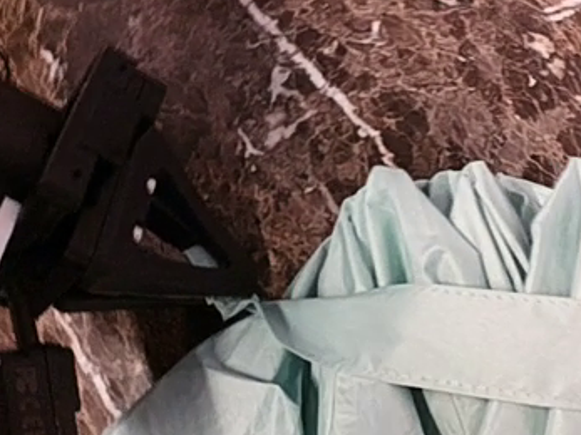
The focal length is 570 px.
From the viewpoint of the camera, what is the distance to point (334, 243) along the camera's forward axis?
0.210 meters

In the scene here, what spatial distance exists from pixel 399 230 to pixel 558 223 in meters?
0.048

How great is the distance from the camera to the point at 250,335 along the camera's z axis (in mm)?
214

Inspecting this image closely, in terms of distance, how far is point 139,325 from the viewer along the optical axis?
252mm

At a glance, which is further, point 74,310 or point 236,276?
point 236,276

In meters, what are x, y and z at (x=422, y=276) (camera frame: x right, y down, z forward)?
(0.038, 0.017, 0.161)

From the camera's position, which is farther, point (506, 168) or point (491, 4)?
point (491, 4)

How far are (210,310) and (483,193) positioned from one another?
131 mm

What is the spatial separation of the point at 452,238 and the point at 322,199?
0.095 meters

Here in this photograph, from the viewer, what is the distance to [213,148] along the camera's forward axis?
10.65 inches

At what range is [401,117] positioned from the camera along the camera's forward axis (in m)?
0.256

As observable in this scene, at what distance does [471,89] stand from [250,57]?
0.362 ft

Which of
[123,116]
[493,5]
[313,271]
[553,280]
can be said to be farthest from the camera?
[493,5]

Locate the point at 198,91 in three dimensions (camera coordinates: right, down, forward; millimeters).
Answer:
(-47, -63, 282)

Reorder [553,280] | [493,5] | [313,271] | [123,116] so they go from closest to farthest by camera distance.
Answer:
[553,280], [123,116], [313,271], [493,5]

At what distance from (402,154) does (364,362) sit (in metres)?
0.115

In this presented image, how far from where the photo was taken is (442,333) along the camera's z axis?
154mm

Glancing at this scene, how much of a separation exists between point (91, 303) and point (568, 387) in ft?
0.525

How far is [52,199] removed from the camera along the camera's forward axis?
149 mm

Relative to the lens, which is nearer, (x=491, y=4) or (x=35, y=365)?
(x=35, y=365)

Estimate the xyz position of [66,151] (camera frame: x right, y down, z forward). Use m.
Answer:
(-0.064, -0.019, 0.154)

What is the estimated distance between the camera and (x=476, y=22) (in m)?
0.264

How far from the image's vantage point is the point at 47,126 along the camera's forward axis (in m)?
0.171
